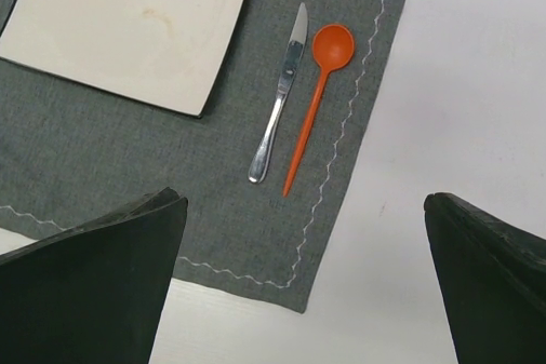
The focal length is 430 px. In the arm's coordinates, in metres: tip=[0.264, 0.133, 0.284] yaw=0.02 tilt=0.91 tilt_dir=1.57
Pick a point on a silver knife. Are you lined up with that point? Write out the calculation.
Silver knife: pixel (260, 164)
Spot straight below the gripper: (301, 173)
Gap right in the picture ≈ -0.041 m
Gap up in the picture ≈ 0.009 m
Picture right, in the arm's axes = (cos(yaw), sin(yaw)) = (cos(0.02), sin(0.02)) = (1.000, 0.020)
Picture up, in the arm's axes = (-sin(yaw), cos(yaw)) = (-0.020, 1.000)
Move = gap right × picture right + gap up × picture up = -0.041 × (1.000, 0.020) + 0.009 × (-0.020, 1.000) = (-0.041, 0.008) m
Target = tip + move = (0.264, 0.133) + (-0.041, 0.008) = (0.223, 0.141) m
Length of the move = √((-0.041)² + 0.008²) = 0.042 m
Lined up (within 0.02 m)? 0.042 ≥ 0.02, so no
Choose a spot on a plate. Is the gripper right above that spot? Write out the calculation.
Plate: pixel (127, 8)
Spot straight below the gripper: (301, 173)
Gap right in the picture ≈ -0.173 m
Gap up in the picture ≈ 0.162 m
Picture right, in the arm's axes = (cos(yaw), sin(yaw)) = (cos(0.02), sin(0.02)) = (1.000, 0.020)
Picture up, in the arm's axes = (-sin(yaw), cos(yaw)) = (-0.020, 1.000)
Move = gap right × picture right + gap up × picture up = -0.173 × (1.000, 0.020) + 0.162 × (-0.020, 1.000) = (-0.176, 0.159) m
Target = tip + move = (0.264, 0.133) + (-0.176, 0.159) = (0.088, 0.292) m
Length of the move = √((-0.176)² + 0.159²) = 0.237 m
Lined up (within 0.02 m)? 0.237 ≥ 0.02, so no
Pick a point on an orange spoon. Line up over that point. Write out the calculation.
Orange spoon: pixel (333, 42)
Spot straight below the gripper: (301, 173)
Gap right in the picture ≈ 0.031 m
Gap up in the picture ≈ 0.128 m
Picture right, in the arm's axes = (cos(yaw), sin(yaw)) = (cos(0.02), sin(0.02)) = (1.000, 0.020)
Picture up, in the arm's axes = (-sin(yaw), cos(yaw)) = (-0.020, 1.000)
Move = gap right × picture right + gap up × picture up = 0.031 × (1.000, 0.020) + 0.128 × (-0.020, 1.000) = (0.028, 0.129) m
Target = tip + move = (0.264, 0.133) + (0.028, 0.129) = (0.292, 0.262) m
Length of the move = √(0.028² + 0.129²) = 0.132 m
Lined up before moving (within 0.02 m)? 0.132 ≥ 0.02, so no
